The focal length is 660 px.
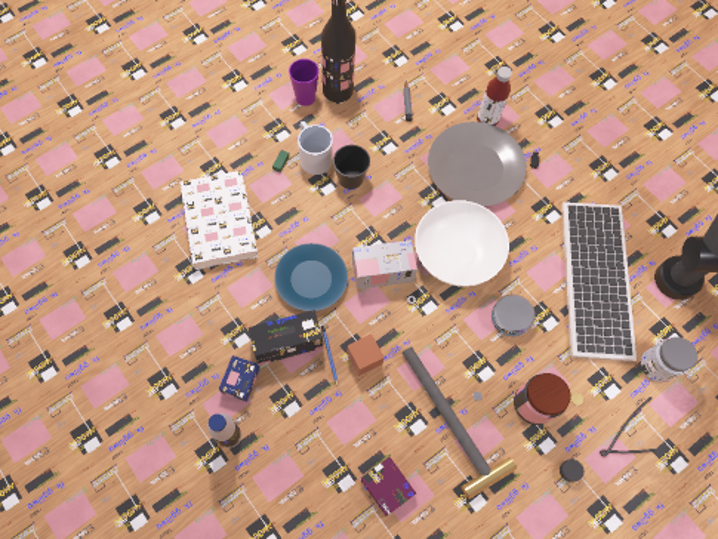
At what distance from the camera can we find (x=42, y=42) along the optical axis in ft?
5.41

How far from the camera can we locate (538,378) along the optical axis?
4.111ft

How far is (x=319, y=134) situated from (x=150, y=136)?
1.339 feet

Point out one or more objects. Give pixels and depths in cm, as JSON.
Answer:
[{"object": "cube", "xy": [364, 354], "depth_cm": 130.6}, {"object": "bottle", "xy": [338, 51], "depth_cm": 144.1}, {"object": "box", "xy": [239, 378], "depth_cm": 129.4}, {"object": "hammer", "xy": [459, 433], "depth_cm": 128.4}]

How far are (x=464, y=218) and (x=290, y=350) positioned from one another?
0.49 meters

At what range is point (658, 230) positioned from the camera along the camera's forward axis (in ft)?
4.92

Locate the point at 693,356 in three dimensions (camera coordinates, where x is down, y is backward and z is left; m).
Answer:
(0.167, -1.290, -0.640)

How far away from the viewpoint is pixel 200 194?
145.6 centimetres

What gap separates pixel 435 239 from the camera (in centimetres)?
146.6

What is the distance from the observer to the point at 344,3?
135.4 cm

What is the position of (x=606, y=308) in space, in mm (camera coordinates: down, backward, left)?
(83, -1405, -517)

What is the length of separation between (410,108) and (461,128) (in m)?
0.13

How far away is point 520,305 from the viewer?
1.38 m

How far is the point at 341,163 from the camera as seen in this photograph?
4.935 feet
